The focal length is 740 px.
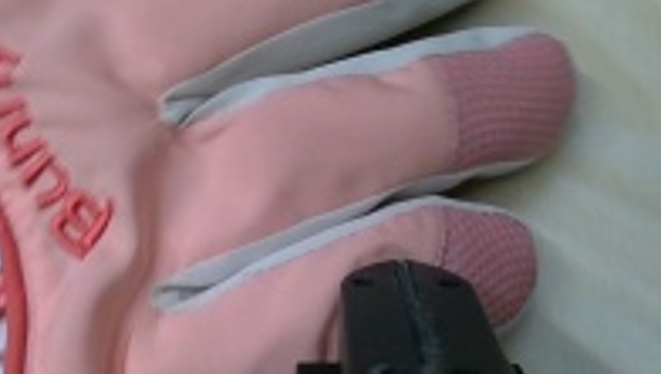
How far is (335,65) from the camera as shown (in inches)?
5.12

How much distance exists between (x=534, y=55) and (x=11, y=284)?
0.093 metres

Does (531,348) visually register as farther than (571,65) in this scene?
No

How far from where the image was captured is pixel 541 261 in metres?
0.110

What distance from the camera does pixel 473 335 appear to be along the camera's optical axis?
3.24 inches

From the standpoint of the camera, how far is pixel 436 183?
121 mm

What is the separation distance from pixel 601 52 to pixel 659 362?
59 millimetres

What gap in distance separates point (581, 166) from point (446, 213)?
0.037 m

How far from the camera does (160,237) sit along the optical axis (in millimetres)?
116

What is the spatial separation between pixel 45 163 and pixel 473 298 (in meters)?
0.073

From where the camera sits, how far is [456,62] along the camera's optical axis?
0.121 m

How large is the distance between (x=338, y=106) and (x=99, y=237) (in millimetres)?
48

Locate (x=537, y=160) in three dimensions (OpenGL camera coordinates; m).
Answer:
(0.035, 0.004, -0.123)

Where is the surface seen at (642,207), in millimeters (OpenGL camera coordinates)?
(52, -4, -124)

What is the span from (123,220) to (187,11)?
39 mm

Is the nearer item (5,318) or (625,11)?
(5,318)

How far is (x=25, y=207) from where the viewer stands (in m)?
0.118

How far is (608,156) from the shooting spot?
12.9 cm

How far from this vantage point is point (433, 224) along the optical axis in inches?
4.11

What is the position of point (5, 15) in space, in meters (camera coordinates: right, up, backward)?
(-0.058, 0.031, -0.134)

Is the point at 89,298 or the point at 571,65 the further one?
the point at 571,65
